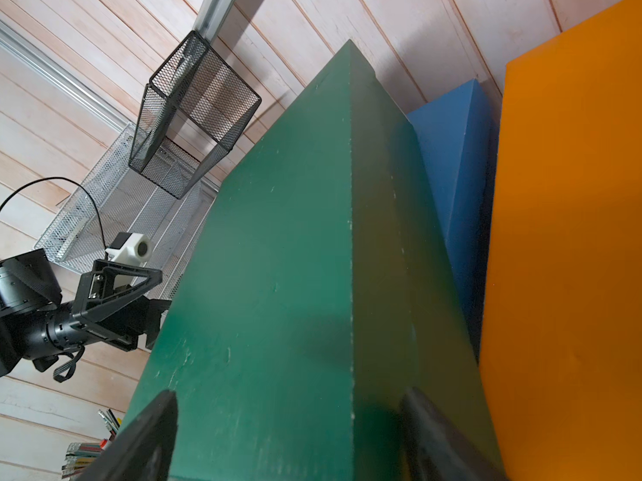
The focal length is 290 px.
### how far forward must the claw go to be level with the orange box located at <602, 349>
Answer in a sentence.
Projected onto the approach axis, the distance from the fingertips to the orange box located at <602, 349> comes to 1.7 in.

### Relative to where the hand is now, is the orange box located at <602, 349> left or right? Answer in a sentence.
Relative to my fingers, the orange box located at <602, 349> is on my right.

